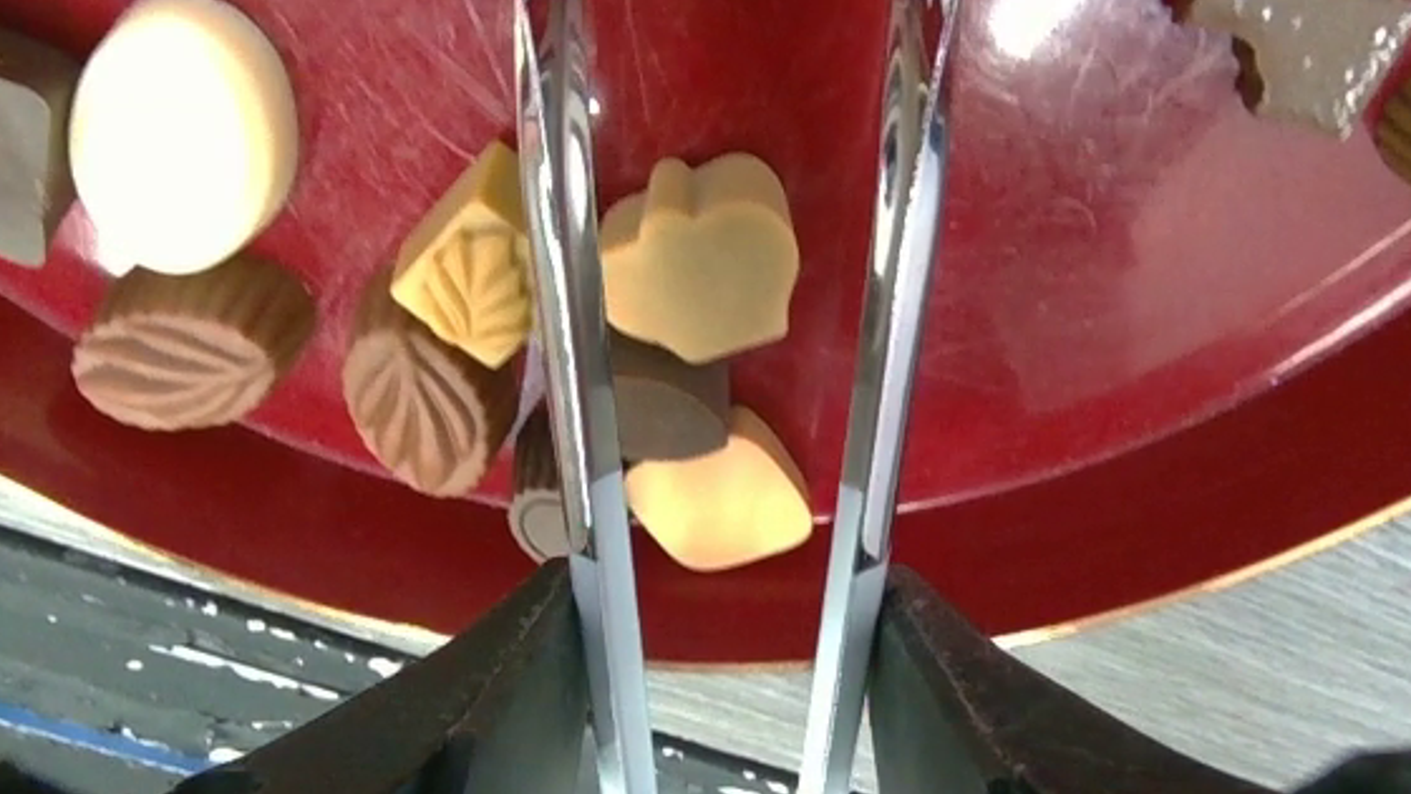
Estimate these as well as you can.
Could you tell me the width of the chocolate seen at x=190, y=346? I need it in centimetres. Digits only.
2
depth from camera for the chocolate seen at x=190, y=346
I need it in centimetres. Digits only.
16
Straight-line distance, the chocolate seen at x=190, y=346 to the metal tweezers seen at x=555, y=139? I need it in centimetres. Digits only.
8
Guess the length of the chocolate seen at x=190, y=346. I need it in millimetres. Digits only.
33
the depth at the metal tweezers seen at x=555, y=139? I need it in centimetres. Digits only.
11
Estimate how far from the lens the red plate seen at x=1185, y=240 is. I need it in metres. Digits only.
0.15
